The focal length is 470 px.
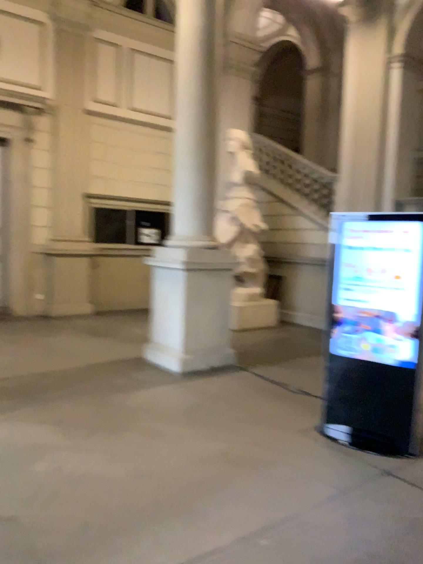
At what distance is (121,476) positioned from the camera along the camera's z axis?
3062mm

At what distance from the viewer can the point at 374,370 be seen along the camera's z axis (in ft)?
12.1

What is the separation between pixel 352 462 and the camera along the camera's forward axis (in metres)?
3.38

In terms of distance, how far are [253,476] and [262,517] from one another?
46 cm

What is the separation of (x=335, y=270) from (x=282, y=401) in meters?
1.47

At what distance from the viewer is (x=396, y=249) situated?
3.62 metres

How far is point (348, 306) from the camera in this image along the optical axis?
3.85 metres

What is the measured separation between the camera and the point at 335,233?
153 inches

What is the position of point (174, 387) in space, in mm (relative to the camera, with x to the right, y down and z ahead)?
(-399, 1118, 4914)

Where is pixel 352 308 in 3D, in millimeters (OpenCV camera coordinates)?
(1135, 228, 3824)

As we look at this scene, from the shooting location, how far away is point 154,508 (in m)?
2.71

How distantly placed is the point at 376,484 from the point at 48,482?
83.0 inches

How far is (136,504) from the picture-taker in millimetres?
2746

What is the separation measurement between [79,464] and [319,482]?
160cm

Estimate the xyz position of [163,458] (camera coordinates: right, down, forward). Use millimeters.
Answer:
(-348, 1255, 3328)

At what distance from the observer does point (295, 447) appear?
11.8 feet
